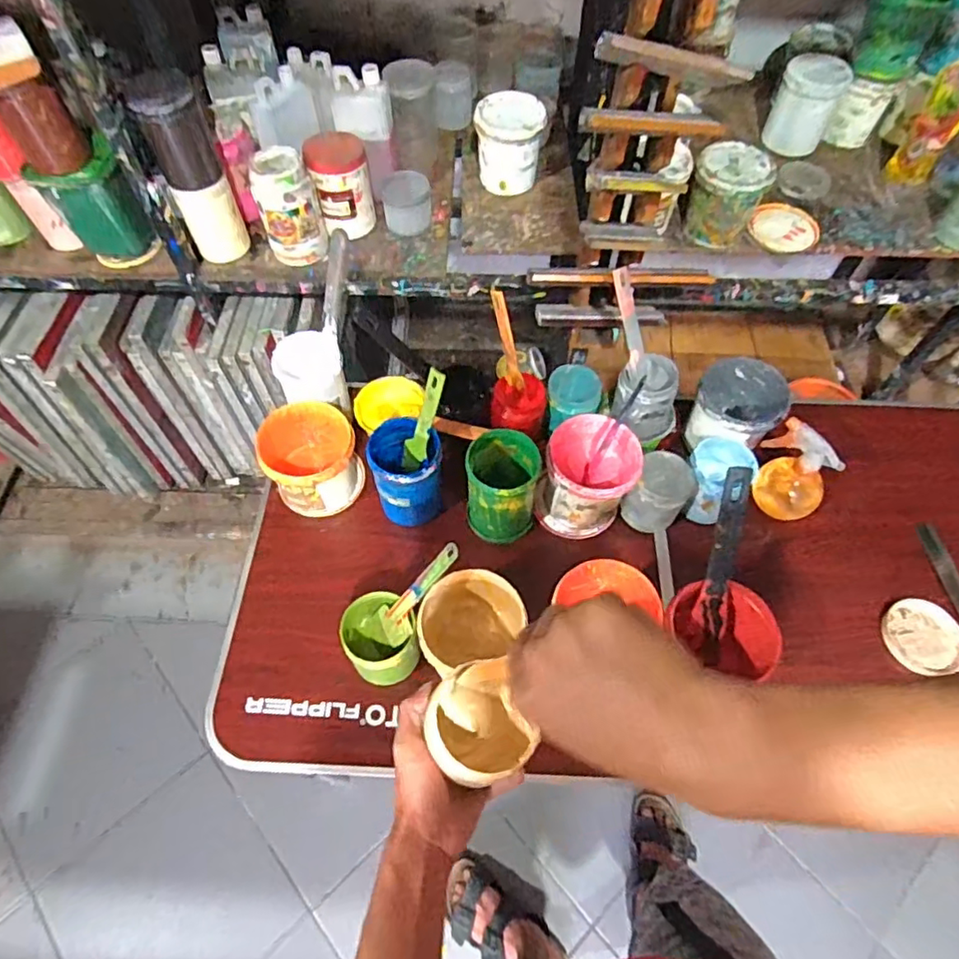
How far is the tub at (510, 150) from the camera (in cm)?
113.6
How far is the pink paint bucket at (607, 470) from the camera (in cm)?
86.0
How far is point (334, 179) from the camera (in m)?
0.995
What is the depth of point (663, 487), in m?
0.813
